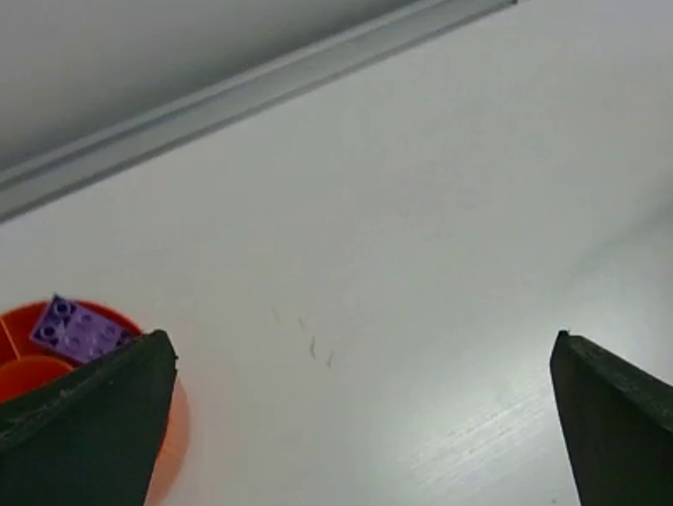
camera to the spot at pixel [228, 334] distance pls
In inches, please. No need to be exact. approximately 21 in
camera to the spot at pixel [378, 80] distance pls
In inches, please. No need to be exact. approximately 25 in
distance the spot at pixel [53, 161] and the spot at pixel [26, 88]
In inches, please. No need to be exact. approximately 3 in
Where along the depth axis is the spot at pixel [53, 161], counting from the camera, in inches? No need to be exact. approximately 24 in
